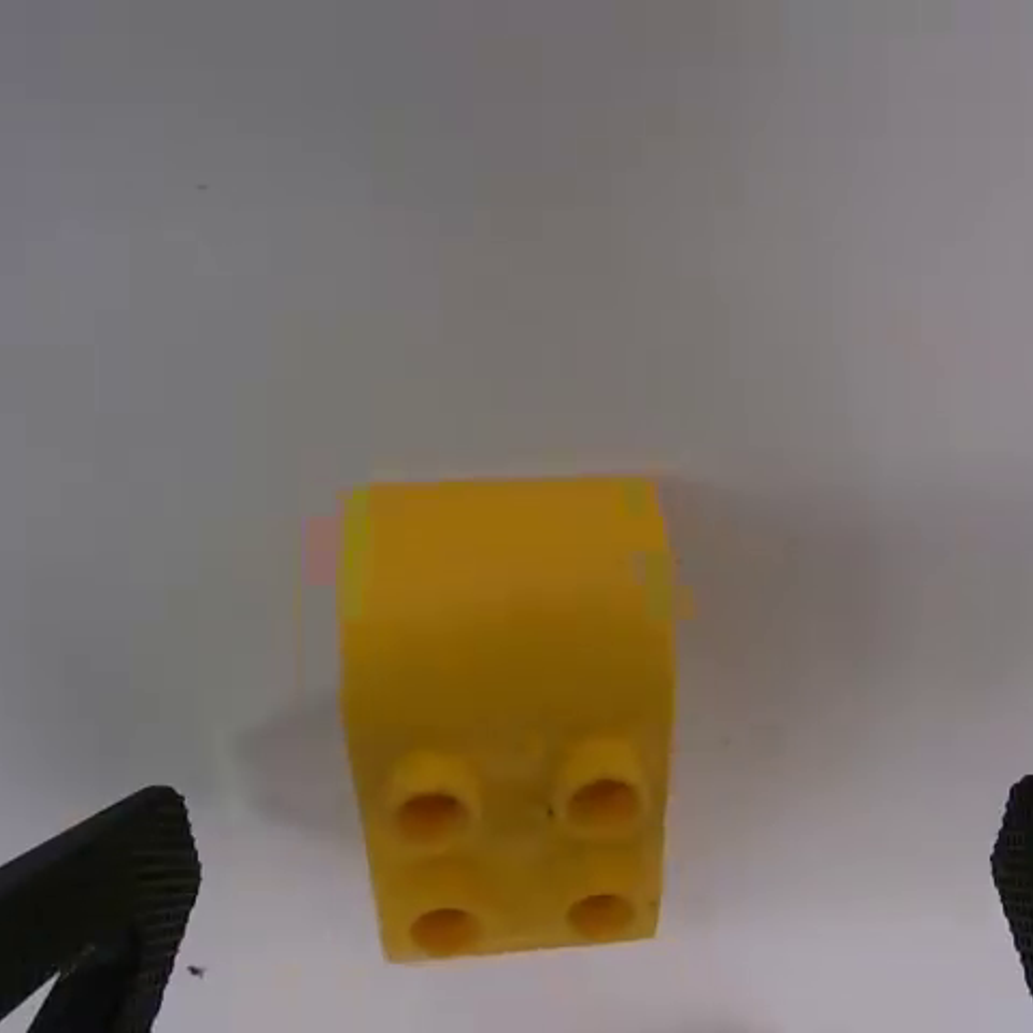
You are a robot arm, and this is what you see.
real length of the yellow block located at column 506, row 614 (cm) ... 5
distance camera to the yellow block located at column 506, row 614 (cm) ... 7
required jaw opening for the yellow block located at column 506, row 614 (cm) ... 3
